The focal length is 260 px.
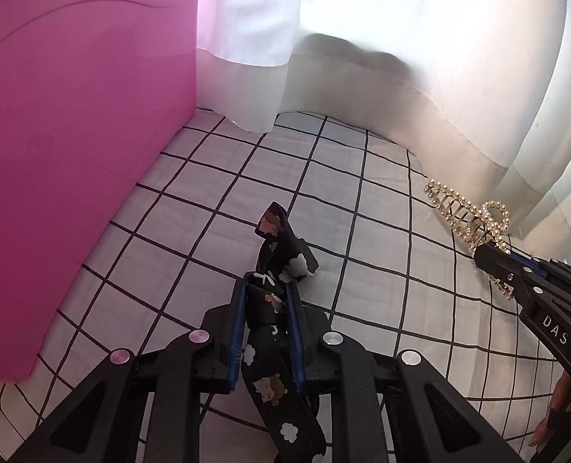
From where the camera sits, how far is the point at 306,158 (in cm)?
21.3

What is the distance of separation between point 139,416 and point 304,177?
0.19 m

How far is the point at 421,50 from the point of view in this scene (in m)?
0.17

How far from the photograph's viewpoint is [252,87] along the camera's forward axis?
0.19 m

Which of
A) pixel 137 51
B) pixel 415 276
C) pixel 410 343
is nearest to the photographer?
pixel 137 51

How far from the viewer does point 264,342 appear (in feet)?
0.31

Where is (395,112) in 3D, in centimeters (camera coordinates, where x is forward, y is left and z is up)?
(23.0, -11.6, 12.1)

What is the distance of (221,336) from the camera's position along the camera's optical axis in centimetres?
7.8

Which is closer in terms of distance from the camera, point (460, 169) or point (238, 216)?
point (238, 216)

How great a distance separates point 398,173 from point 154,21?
23.1 cm

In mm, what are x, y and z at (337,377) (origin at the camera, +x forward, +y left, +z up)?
(66, -16, -43)

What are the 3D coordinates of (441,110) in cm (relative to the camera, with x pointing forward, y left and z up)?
(18.3, -14.3, 10.6)

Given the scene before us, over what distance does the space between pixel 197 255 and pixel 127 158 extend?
0.283 feet

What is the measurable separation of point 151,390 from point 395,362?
0.08 meters

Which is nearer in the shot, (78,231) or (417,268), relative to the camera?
(78,231)

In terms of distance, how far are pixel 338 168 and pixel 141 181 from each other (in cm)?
16.3

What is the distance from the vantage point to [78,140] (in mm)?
97

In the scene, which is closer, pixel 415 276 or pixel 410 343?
pixel 410 343

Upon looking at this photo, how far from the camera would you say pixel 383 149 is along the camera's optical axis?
9.28 inches

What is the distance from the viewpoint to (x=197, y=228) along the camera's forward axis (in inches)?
6.47

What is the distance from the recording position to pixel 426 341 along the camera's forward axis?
14.0cm

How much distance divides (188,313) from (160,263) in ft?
0.12

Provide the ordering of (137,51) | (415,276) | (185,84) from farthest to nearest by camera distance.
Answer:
(185,84) → (415,276) → (137,51)
